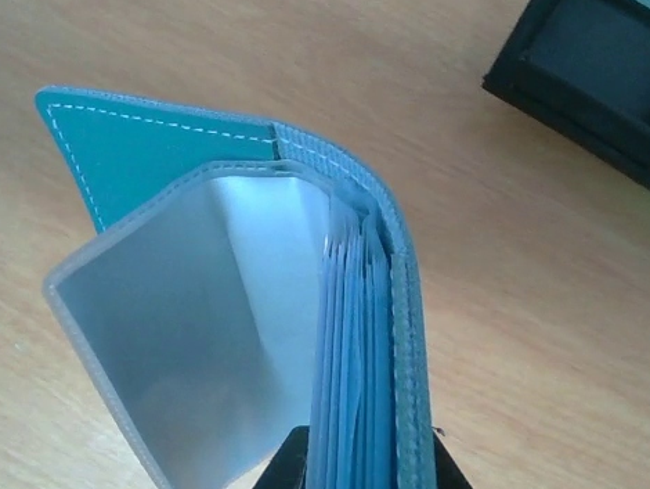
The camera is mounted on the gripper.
Of the spot at pixel (592, 402) and the spot at pixel (267, 13), the one in front from the camera's view is the spot at pixel (592, 402).
Comparing how far the spot at pixel (484, 347) and the spot at pixel (67, 110) are from the camera, the farther is the spot at pixel (484, 347).
Measured in 3D, the distance from the spot at pixel (267, 13) to the spot at pixel (592, 402) is 310 millimeters.
The camera sees the spot at pixel (591, 99) at a depth of 284 millimeters.
The spot at pixel (621, 193) is at a depth of 321 millimeters.
In this image, the depth of the spot at pixel (251, 49) is roughly 350 millimeters.
